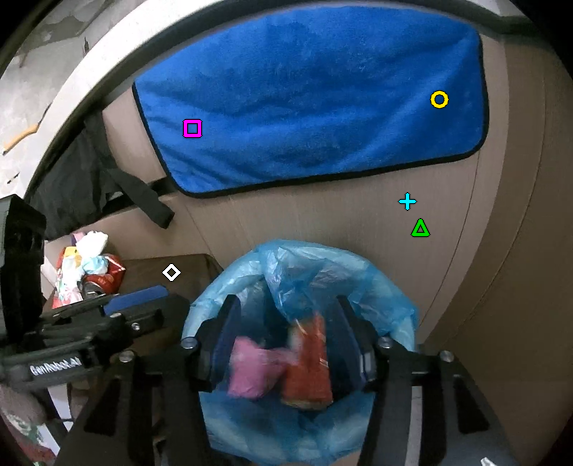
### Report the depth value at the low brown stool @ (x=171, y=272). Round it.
approximately 12 in

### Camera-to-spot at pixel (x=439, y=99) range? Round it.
approximately 5 in

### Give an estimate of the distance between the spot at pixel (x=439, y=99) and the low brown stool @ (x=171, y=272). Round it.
approximately 15 in

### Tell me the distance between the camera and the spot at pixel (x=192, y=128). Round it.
approximately 7 in

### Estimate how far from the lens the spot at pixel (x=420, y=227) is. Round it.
approximately 9 in

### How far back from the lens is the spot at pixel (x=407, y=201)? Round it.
approximately 8 in

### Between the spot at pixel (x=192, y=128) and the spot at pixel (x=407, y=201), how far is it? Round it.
approximately 9 in

